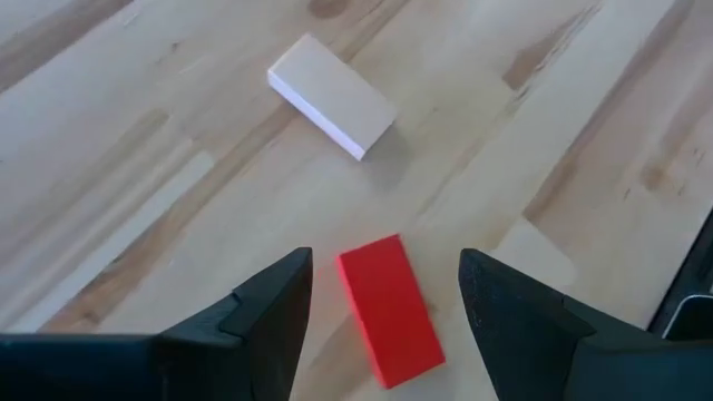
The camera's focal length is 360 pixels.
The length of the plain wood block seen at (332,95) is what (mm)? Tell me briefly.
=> My estimate is 61 millimetres.
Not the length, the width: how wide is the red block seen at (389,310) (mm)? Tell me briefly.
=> My estimate is 31 millimetres.
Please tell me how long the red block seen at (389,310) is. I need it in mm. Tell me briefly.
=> I'd say 61 millimetres.
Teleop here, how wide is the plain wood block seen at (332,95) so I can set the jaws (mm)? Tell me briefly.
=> roughly 32 millimetres
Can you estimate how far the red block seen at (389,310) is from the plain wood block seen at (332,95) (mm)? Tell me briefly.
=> Around 103 millimetres, point to point.
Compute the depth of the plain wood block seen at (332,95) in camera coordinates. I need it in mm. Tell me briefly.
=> I'd say 174 millimetres.
